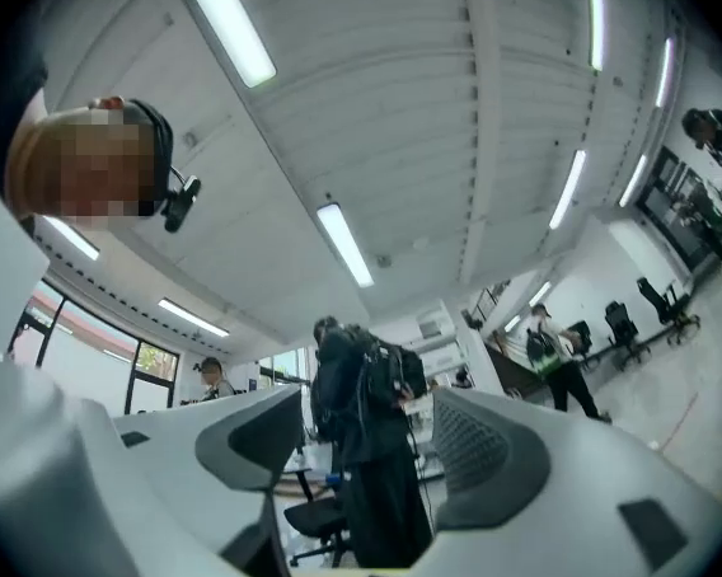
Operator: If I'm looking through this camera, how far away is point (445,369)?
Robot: 99.2 inches
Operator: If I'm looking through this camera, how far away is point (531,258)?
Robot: 125.1 inches
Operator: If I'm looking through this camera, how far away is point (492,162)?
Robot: 59.8 inches
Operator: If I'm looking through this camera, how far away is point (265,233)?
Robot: 76.9 inches
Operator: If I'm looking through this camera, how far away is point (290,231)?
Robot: 79.5 inches
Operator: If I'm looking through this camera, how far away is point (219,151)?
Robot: 47.3 inches
